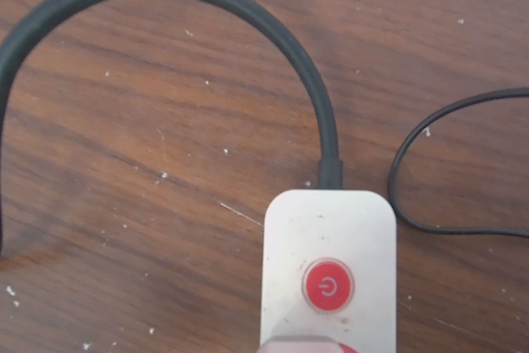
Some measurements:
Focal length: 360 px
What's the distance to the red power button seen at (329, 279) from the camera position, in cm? 10.0 cm
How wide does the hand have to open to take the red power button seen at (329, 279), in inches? 0.5 in
